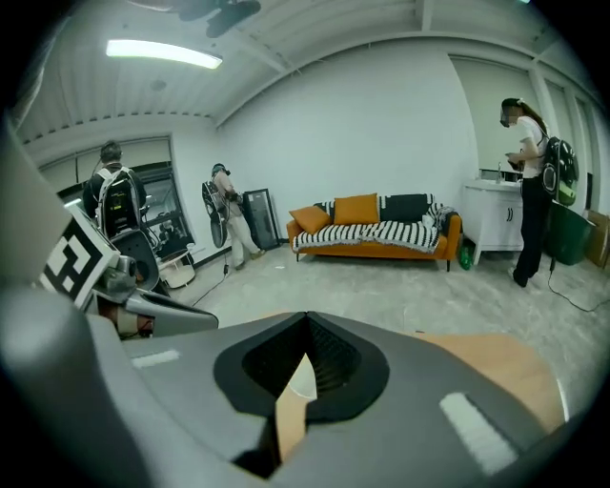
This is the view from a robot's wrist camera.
(1) I'd like the distance from the camera to the point at x=403, y=239. [feet] Leave out the unit.
Solution: 3.4
(2) I'd like the distance from the camera to the point at x=286, y=174. [feet] Leave out the unit.
Solution: 6.7
(3) I'd like the distance from the camera to the point at x=257, y=261. [feet] Leave out the unit.
Solution: 6.8
(4) I'd like the distance from the camera to the point at x=429, y=226. [feet] Leave out the unit.
Solution: 3.4
(5) I'd like the distance from the camera to the point at x=369, y=251. [feet] Leave out the unit.
Solution: 4.0
(6) I'd like the distance from the camera to the point at x=268, y=211. [feet] Leave out the unit.
Solution: 7.7
(7) Using depth, how far is the point at x=429, y=226 from the point at x=403, y=239? [feet] Leave out the unit.
Solution: 1.0
(8) Looking at this photo, what's the depth of the point at x=213, y=132? [feet] Leave out the unit.
Solution: 7.3
